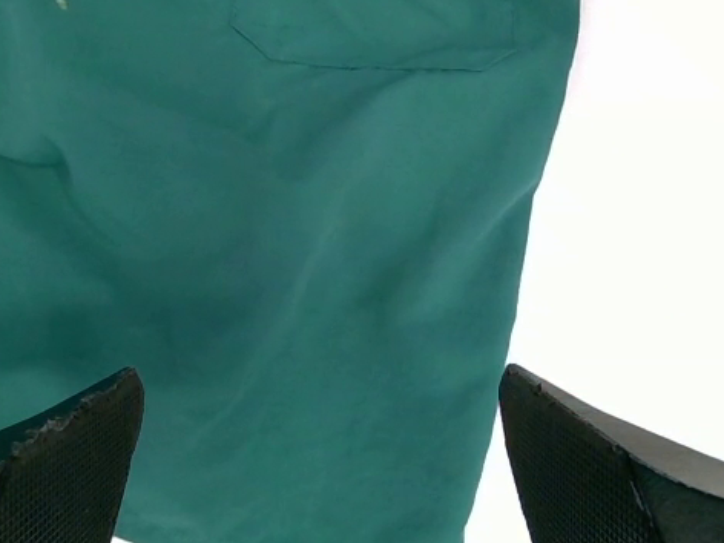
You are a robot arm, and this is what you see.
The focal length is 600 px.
Query: camera to the surface at (x=94, y=281) distance pls
Use cm.
Result: 25.1
Query: Tell me how far into the scene the surface at (x=381, y=207) sits, measured from the camera. Use cm.
Result: 27.2
Query: So how far away from us is the surface at (x=520, y=312) in this picture? Use cm.
Result: 29.7
Query: So how far away from us is the surface at (x=186, y=91) in this picture? Use cm.
Result: 25.9
Query: The surface at (x=333, y=109) — depth? Use cm.
Result: 26.9
Query: what is distance of the surface at (x=23, y=298) to the camera
Use cm.
Result: 24.5
Query: Q: distance between the surface at (x=539, y=540) and the surface at (x=186, y=91)? Use cm.
Result: 22.2
